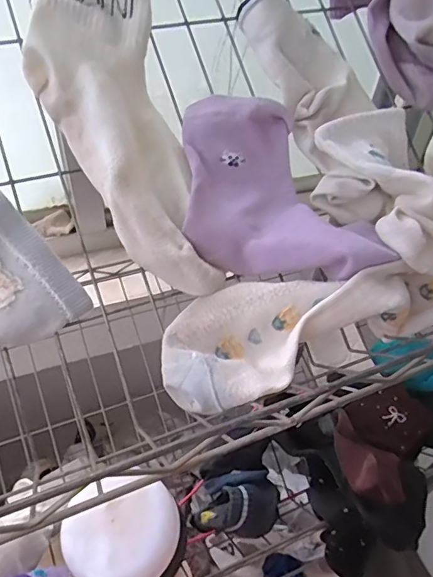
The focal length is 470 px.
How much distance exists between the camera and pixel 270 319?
0.999 feet

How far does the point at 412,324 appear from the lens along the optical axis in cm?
34.2

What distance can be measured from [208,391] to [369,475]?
0.26 m

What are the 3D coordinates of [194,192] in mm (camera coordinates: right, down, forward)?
(-14, -63, 309)

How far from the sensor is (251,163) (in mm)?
337

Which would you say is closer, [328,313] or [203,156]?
[328,313]

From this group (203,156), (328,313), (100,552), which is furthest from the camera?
(100,552)

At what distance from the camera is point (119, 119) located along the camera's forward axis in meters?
0.30

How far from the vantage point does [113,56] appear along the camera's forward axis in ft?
1.01

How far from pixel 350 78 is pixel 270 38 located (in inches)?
2.73

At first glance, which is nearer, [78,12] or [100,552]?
[78,12]

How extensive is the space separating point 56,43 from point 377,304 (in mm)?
255

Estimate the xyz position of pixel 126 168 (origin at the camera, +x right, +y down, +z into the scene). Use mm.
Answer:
(-55, -74, 291)

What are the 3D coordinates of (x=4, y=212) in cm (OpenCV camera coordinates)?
(-12.7, -4.6, 28.0)

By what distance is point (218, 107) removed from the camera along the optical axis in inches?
13.00

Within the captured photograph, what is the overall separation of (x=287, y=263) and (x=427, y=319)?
11.3 centimetres

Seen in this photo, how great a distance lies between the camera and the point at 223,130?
0.33 meters

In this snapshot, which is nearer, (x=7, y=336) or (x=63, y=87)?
(x=7, y=336)

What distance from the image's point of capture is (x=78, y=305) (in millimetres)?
292

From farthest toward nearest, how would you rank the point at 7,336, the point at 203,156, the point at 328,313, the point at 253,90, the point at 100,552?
the point at 100,552, the point at 253,90, the point at 203,156, the point at 328,313, the point at 7,336

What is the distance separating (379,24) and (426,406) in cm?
41.8

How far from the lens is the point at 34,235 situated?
0.29m

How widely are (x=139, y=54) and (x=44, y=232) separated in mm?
451
